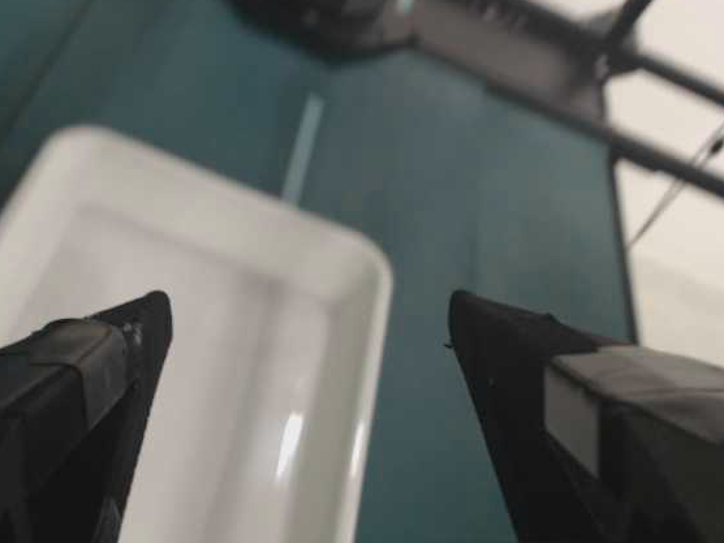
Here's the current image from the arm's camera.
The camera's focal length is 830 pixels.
the spot at pixel (x=184, y=65) distance to camera ... 58.2cm
range to the spot at pixel (x=332, y=141) ... 59.7cm
distance camera to the spot at pixel (x=240, y=442) ... 43.1cm
